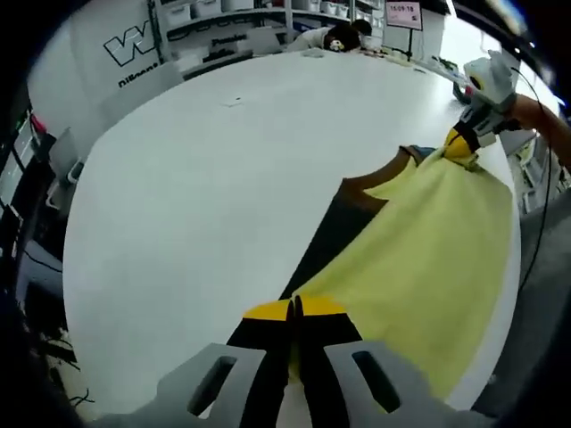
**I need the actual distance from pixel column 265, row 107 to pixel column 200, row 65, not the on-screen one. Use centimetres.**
Measured in 3D, the distance from pixel column 265, row 107 to pixel column 200, row 65 is 177.5 cm.

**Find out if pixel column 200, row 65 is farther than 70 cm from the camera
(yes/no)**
yes

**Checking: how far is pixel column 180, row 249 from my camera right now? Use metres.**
The estimated depth of pixel column 180, row 249 from the camera is 0.150 m.

